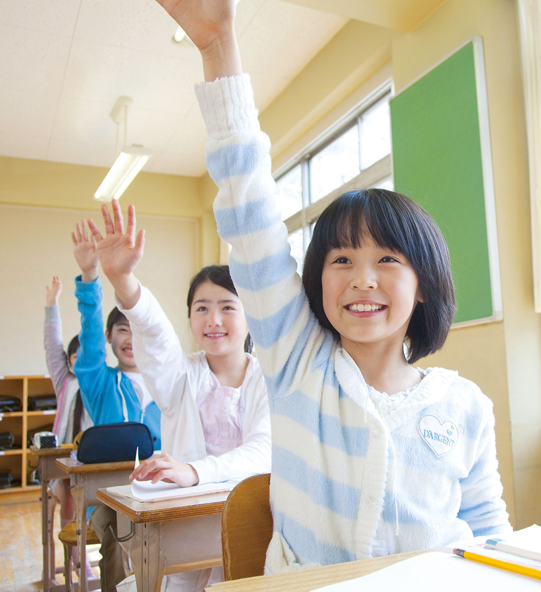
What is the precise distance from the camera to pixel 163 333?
61.1 inches

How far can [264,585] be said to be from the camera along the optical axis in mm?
515

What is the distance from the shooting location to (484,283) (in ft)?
8.68

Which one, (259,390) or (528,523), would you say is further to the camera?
(528,523)

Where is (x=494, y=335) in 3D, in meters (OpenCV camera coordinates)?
(1.04, 0.18, 2.63)

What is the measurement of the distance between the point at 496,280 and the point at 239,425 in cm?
156

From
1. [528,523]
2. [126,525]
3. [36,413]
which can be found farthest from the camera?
[36,413]

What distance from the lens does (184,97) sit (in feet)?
16.4

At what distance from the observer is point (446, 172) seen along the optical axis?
9.59 feet

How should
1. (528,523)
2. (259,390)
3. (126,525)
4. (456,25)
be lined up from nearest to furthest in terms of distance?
(126,525), (259,390), (528,523), (456,25)

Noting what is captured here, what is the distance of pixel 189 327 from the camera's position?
201cm

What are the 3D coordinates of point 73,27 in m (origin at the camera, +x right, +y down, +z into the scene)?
(-1.40, -1.90, 4.03)

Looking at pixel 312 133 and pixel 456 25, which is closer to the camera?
pixel 456 25

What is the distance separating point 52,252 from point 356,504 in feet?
20.4

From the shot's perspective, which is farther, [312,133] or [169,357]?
[312,133]

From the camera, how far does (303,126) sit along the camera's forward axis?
4.88 meters

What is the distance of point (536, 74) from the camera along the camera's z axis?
8.62ft

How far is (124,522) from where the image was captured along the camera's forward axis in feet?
4.42

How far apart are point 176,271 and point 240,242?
6.15 m

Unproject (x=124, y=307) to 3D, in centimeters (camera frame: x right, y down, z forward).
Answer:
(-39, 3, 150)

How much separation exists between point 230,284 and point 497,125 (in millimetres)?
1724

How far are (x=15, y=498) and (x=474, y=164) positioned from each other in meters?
5.05

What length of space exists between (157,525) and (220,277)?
0.76m
